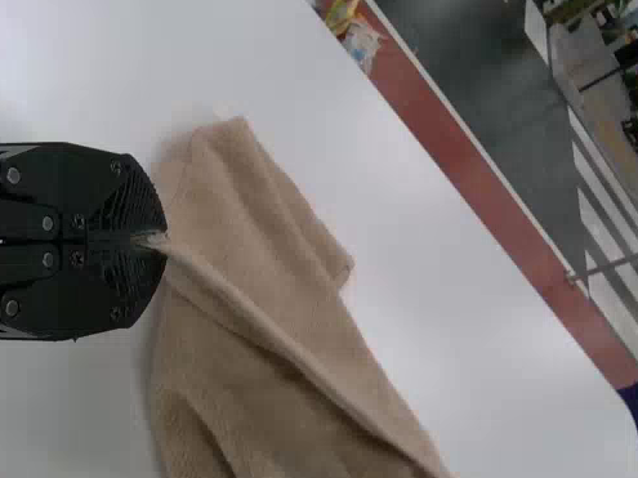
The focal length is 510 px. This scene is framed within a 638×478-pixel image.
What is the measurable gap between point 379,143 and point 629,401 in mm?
1977

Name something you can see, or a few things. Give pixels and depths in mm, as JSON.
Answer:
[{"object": "towel", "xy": [298, 388], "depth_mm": 294}]

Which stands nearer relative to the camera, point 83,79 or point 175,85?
point 83,79

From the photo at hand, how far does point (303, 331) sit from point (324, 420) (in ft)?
0.180

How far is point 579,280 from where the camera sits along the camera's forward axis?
3497 mm

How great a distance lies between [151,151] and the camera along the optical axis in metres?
0.298

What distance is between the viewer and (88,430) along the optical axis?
0.211 metres

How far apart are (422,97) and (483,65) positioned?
1.523m

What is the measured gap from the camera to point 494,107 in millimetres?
3705

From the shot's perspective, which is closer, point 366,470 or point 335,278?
point 366,470

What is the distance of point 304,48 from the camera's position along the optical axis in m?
0.463

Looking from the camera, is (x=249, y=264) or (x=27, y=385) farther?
(x=249, y=264)

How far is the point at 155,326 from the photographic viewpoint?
0.255 m

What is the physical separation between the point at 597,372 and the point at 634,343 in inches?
154.67

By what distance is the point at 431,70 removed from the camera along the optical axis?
3092mm

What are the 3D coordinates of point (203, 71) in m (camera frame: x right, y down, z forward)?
(-0.081, -0.117, 0.355)

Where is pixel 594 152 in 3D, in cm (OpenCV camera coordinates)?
(325.9, -102.3, 584.5)

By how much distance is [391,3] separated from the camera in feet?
10.059
